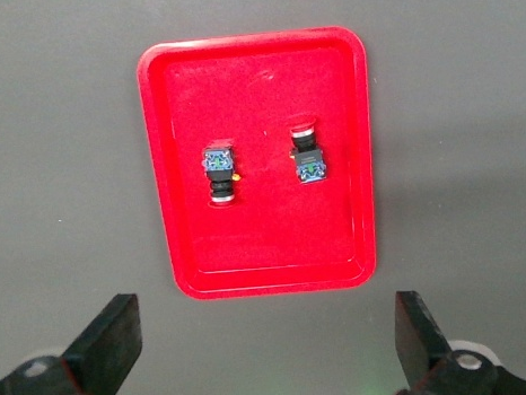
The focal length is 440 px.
Is the tray seen at (176,252) rightward of where the gripper currently is? (yes/no) no
The tray seen at (176,252) — how far ahead of the fingertips along the approach axis? Reply in plain English. Counting only the direction the gripper points, the tray seen at (176,252) is ahead of the jaw tips by 40.0 cm.
